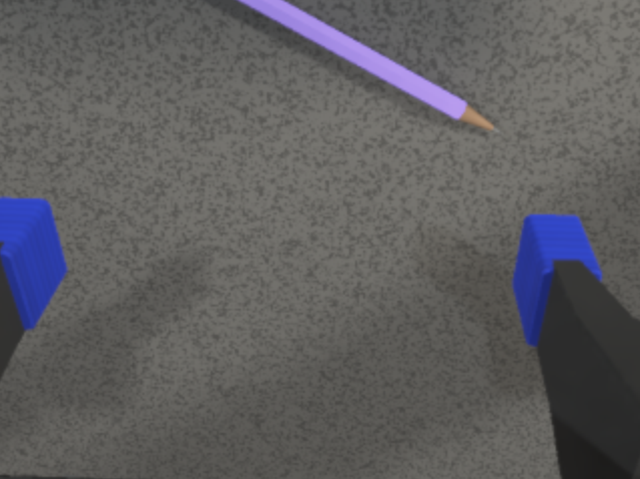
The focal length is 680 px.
<question>i need the depth for point (x=37, y=363)
1) 0.33 m
2) 0.63 m
3) 0.17 m</question>
<answer>1)</answer>
<question>Let me know the depth of the pencil @ (x=303, y=25).
1) 0.20 m
2) 0.06 m
3) 0.11 m</question>
<answer>1)</answer>
<question>Estimate depth: point (x=105, y=423).
1) 0.36 m
2) 0.23 m</question>
<answer>1)</answer>
